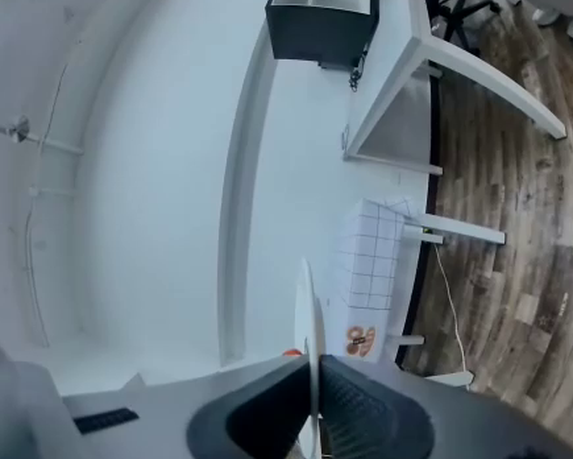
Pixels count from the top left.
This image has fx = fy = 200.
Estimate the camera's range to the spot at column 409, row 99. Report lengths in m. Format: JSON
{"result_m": 1.105}
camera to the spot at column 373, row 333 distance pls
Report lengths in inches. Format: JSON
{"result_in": 23.0}
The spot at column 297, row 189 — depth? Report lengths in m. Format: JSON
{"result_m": 1.214}
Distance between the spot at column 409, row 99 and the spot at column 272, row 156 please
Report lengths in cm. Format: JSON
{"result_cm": 101.9}
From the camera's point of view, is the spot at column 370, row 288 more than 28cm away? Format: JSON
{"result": true}
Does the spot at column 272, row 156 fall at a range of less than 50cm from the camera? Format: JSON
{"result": false}
